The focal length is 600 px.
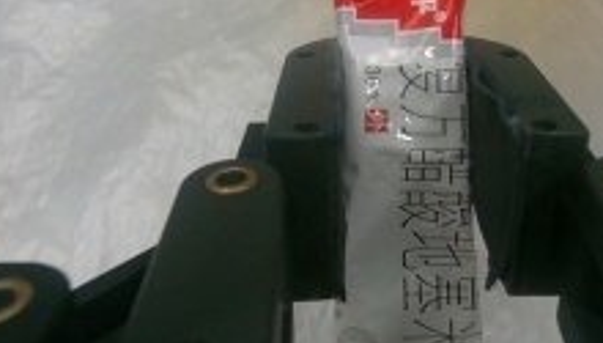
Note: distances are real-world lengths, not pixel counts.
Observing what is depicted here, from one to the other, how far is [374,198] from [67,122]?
0.10 metres

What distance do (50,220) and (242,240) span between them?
3.71 inches

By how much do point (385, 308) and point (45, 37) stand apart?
0.14 m

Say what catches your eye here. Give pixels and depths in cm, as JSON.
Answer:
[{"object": "red-and-silver ointment tube", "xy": [401, 6], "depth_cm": 8.5}]

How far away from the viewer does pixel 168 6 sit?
0.18 metres

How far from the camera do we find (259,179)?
79 mm

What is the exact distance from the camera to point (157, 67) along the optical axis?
171 millimetres

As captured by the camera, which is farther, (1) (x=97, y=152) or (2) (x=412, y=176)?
(1) (x=97, y=152)

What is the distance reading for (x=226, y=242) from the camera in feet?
0.22

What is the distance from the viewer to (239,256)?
2.60 inches

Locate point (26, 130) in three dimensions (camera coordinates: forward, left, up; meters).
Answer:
(0.160, 0.070, 0.011)

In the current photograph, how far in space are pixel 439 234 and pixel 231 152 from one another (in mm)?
79

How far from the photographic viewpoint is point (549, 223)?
0.08 meters

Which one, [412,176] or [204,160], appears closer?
[412,176]

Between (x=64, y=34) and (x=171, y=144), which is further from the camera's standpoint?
(x=64, y=34)

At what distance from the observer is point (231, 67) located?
0.559 ft

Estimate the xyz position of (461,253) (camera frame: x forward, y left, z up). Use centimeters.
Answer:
(8.7, -2.4, -1.2)

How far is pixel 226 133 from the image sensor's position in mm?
158
